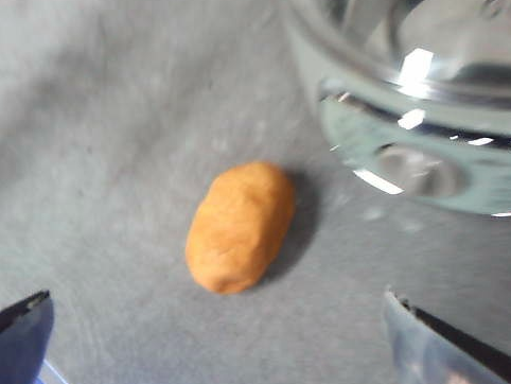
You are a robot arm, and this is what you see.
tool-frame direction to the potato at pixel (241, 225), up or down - down
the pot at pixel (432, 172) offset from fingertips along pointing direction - 101 millimetres
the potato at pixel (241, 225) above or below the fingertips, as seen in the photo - above
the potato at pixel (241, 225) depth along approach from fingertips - 161 millimetres
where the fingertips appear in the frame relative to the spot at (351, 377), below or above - above
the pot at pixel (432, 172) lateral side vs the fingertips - right
